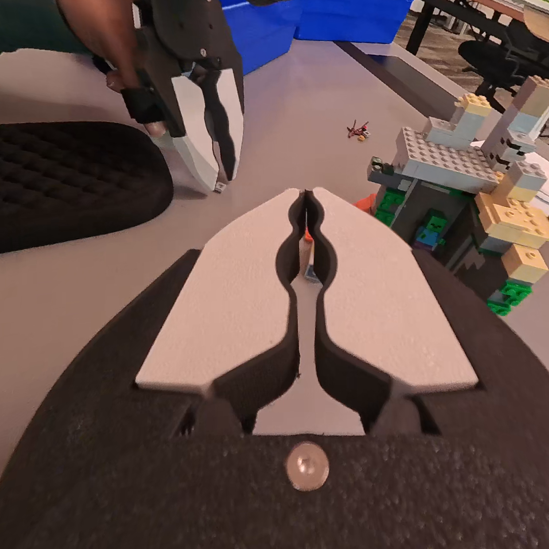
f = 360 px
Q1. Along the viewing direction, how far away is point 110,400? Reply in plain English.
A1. Point 110,400 sits about 0.069m away.

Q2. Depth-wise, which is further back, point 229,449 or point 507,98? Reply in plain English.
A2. It's point 507,98.

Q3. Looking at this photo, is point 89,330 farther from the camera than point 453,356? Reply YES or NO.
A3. YES

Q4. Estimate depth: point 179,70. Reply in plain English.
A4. The depth is 0.239m.

